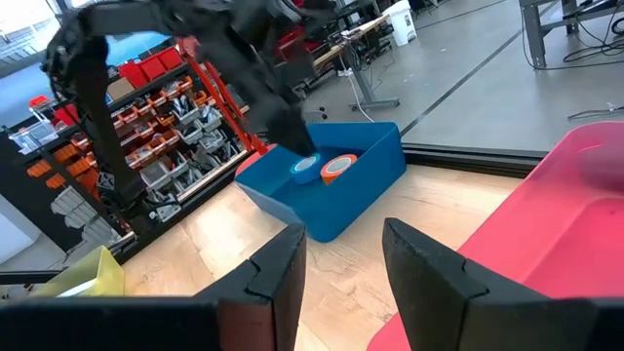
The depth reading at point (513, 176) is 32.7 centimeters.
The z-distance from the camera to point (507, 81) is 273.7 centimeters.
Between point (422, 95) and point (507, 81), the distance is 81.6 centimeters.
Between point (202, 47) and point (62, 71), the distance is 24.4 centimeters.
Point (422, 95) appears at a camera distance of 335.3 centimeters.
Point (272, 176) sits 59.7 centimeters from the camera.
